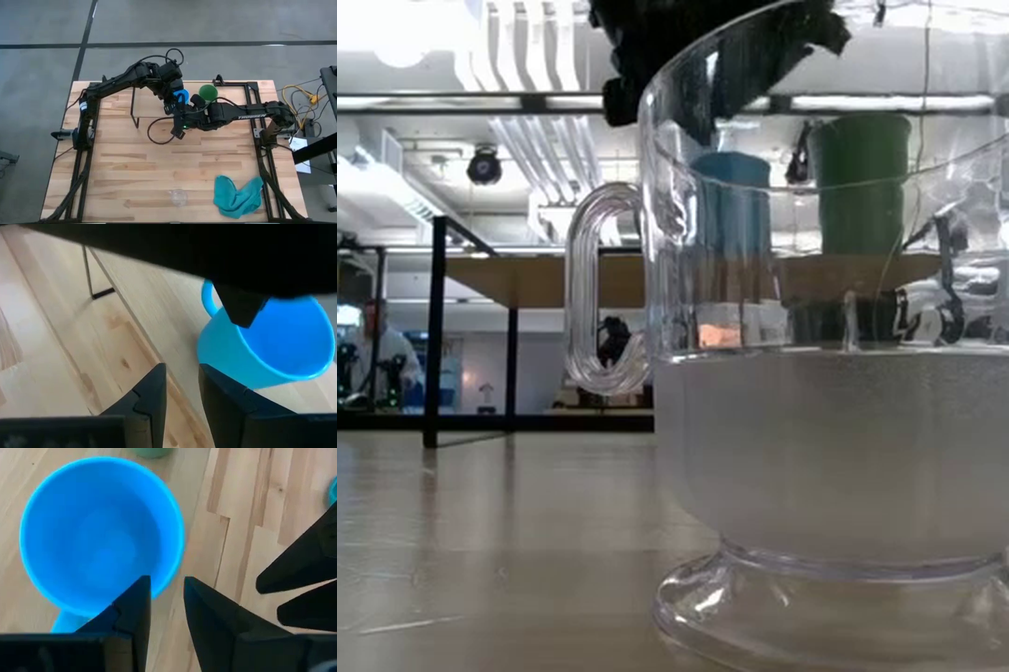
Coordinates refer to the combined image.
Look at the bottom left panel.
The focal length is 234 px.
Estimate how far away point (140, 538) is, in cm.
19.0
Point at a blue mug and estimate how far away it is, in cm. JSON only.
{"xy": [100, 539], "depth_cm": 19.2}
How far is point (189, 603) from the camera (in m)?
0.093
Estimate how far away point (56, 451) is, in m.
0.218
